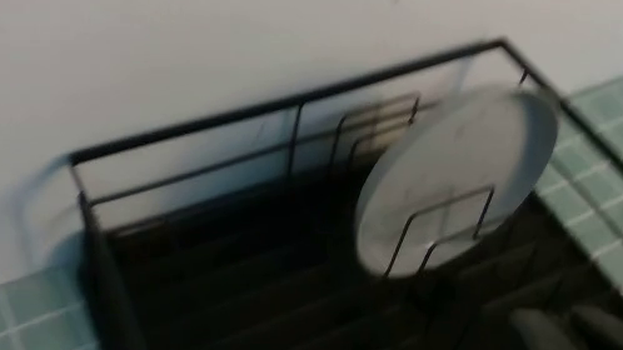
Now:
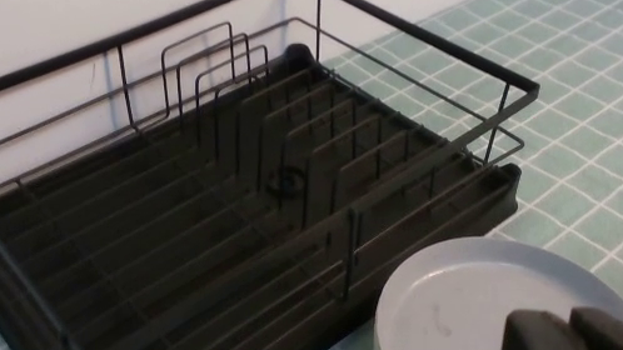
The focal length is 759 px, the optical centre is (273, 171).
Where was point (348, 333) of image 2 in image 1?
out of view
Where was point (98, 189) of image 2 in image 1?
[243, 246]
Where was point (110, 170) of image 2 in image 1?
[258, 225]
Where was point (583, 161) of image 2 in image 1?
out of view
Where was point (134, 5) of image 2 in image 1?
[324, 71]
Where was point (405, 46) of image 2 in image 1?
hidden
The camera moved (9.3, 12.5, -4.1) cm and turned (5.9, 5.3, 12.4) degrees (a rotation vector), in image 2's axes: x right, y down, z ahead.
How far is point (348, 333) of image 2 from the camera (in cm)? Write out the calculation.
In image 1: out of view, so can't triangulate
Depth: about 56.3 cm
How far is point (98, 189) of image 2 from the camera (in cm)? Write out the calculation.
In image 1: (243, 246)
Lens distortion: small
With the camera's turn undone = (243, 246) rotated by (-5.9, -5.3, -12.4) degrees = (197, 339)
Shift in y = 339 - 189 = 150 px
Pixels from centre = 339 - 171 = 168 px
Depth = (focal length * move down - pixels from centre * move ahead) / shift = (759 * 12.5 - 168 * (-4.1)) / 150 = (9487.5 - (-688.8)) / 150 = 10176.3 / 150 = 67.8 cm
